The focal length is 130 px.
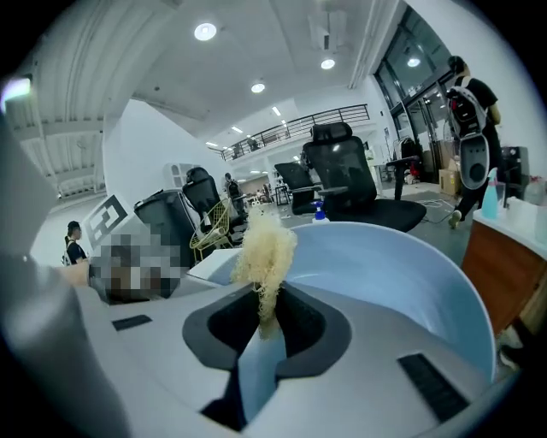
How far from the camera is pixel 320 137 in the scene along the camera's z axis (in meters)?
0.878

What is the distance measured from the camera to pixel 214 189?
1.258 metres

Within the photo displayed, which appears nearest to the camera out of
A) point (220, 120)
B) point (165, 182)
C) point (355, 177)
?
point (355, 177)

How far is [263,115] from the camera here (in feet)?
16.211

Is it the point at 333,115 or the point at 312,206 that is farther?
the point at 333,115

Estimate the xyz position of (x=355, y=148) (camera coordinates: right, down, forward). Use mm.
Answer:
(669, -569, 861)

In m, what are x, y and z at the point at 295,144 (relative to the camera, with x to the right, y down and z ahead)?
(0.935, -3.152, 4.950)

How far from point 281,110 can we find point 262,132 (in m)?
1.285

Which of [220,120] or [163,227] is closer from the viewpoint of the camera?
[163,227]

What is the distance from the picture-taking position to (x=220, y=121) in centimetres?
516.7

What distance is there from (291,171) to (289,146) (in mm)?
4432

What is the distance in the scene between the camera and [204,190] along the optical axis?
50.55 inches

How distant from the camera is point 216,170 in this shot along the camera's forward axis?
3.834 m

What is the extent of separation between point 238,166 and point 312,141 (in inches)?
232.07

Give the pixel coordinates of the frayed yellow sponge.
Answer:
(265, 248)

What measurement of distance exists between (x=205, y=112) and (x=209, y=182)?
20.687 ft

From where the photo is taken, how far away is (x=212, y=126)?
533.2 centimetres

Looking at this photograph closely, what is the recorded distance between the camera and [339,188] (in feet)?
1.776
